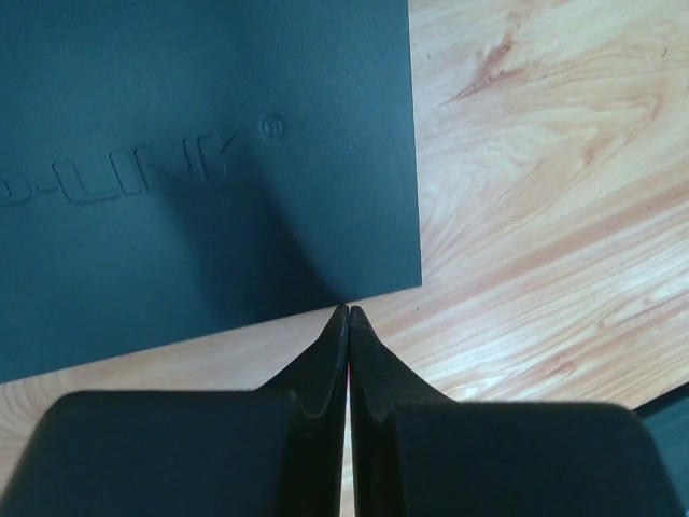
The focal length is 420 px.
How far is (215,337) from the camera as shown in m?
0.150

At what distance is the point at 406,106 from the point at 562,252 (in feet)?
0.325

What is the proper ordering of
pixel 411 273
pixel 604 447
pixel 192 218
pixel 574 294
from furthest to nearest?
pixel 574 294
pixel 411 273
pixel 192 218
pixel 604 447

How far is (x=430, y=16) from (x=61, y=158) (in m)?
0.105

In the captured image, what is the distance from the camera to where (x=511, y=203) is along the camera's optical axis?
0.505 feet

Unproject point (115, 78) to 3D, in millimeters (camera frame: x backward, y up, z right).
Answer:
(-95, 42, -54)

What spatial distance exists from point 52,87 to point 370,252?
0.292ft

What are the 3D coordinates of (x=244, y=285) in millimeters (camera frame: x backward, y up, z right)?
(-124, -7, -31)

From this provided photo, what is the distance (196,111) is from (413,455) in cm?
9.6

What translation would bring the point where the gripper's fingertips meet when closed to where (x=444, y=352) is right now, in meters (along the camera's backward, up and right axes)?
(-0.029, -0.018, 0.040)

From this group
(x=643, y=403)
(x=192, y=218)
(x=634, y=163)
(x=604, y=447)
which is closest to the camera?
(x=604, y=447)

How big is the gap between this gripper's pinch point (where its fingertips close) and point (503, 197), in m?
0.071

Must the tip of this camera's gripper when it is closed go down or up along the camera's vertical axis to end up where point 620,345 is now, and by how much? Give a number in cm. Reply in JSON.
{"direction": "down", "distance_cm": 2.0}

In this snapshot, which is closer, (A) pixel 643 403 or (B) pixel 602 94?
(B) pixel 602 94

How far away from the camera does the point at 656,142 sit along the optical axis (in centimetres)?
15.7

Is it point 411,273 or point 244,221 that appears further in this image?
point 411,273

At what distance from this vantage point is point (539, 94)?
138mm

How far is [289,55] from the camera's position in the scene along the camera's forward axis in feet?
0.328

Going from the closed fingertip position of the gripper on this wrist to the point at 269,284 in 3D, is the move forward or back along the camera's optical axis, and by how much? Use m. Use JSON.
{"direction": "back", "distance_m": 0.024}

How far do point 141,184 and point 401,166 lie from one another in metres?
0.069

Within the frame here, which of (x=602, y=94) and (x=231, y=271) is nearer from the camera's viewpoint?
(x=231, y=271)

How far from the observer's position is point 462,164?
0.143 meters

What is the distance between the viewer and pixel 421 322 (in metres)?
0.168

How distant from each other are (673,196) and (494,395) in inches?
4.49

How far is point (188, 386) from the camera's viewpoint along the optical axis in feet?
0.514

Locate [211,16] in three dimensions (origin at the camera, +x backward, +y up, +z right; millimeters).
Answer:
(-94, 55, -32)

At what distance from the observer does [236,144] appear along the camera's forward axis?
106mm
